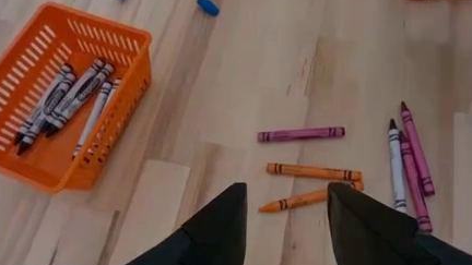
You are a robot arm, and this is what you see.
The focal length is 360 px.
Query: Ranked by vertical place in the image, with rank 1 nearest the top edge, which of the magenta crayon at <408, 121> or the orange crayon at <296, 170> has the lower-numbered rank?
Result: The magenta crayon.
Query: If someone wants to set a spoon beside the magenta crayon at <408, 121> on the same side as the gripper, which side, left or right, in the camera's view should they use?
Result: Left.
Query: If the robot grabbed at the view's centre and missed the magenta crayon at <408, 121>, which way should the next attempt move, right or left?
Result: Right.
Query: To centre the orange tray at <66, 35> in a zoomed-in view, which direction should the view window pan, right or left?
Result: Left.
